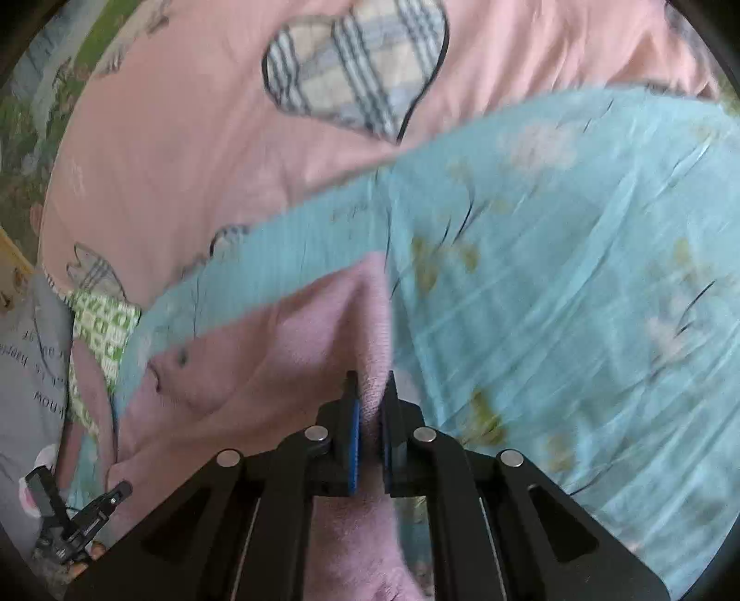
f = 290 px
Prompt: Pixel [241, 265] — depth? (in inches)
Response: Somewhere near 11.7 in.

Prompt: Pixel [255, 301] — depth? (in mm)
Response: Roughly 259 mm from the viewpoint.

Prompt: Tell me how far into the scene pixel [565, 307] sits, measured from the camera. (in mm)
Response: Somewhere near 130 mm.

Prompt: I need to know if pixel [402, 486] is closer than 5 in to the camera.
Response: yes

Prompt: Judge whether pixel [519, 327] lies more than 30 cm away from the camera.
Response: no

